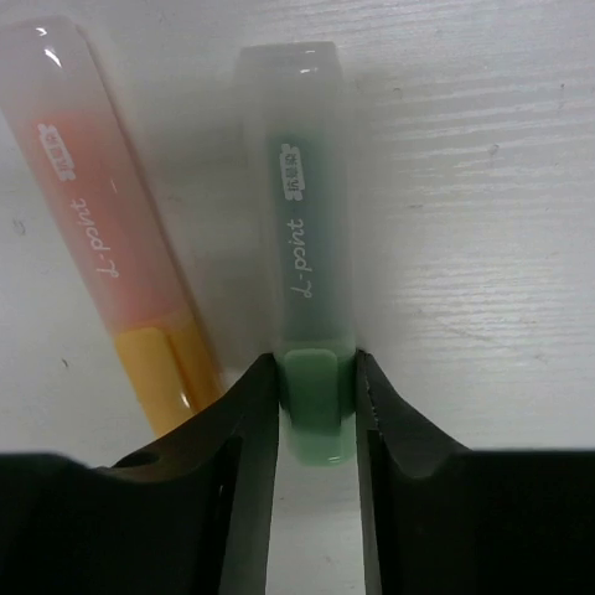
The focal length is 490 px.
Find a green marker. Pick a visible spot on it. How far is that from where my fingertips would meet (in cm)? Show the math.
Where the fingertips would meet: pixel (320, 364), depth ≈ 14.9 cm
Green marker: pixel (291, 83), depth ≈ 11.0 cm
Forward = object depth - fingertip depth = 11.0 - 14.9 = -3.9 cm
Right of the fingertips ≈ -0.5 cm
Down from the fingertips ≈ -6.8 cm
Straight-line distance = √(forward² + right² + down²) = √((-3.9)² + (-0.5)² + (-6.8)²) = 7.9 cm
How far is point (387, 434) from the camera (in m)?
0.08
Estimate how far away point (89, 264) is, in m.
0.12
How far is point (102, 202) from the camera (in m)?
0.12
